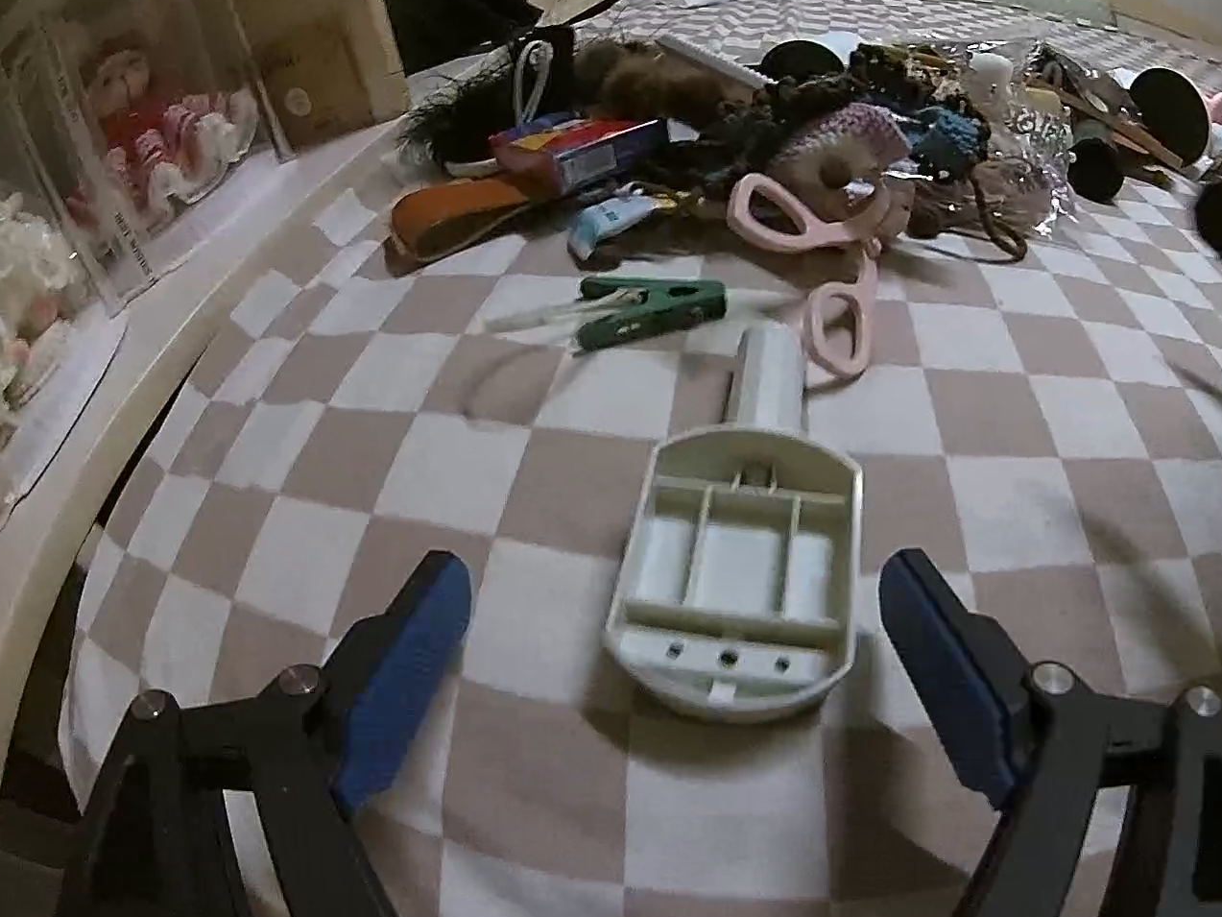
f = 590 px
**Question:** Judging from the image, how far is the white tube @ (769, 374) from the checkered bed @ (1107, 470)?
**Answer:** Estimated: 113 mm.

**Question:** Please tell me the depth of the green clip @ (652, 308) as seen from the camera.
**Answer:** It's roughly 195 mm from the lens.

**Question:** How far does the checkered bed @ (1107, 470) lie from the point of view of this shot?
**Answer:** About 145 mm.

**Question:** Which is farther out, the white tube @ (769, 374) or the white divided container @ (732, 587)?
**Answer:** It's the white tube.

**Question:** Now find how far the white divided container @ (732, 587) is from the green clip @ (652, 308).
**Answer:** That's roughly 106 mm.

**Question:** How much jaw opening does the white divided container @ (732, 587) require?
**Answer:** Close to 49 mm.

